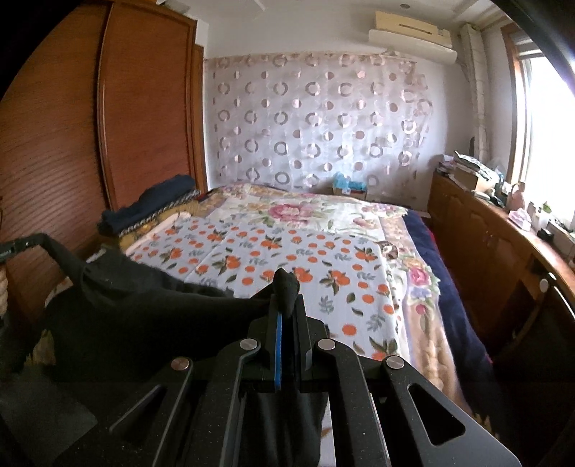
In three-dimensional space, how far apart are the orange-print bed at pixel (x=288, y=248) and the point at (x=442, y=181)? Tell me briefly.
Between the orange-print bed at pixel (x=288, y=248) and the point at (x=442, y=181), the distance is 192.8 cm.
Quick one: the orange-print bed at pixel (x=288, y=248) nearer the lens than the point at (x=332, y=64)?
yes
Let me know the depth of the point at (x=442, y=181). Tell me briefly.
The point at (x=442, y=181) sits 163.9 cm from the camera.
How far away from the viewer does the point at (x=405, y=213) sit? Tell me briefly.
Measured from the camera, the point at (x=405, y=213) is 135.6 cm away.
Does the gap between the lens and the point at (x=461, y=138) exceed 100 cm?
yes
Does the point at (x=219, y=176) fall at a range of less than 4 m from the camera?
yes
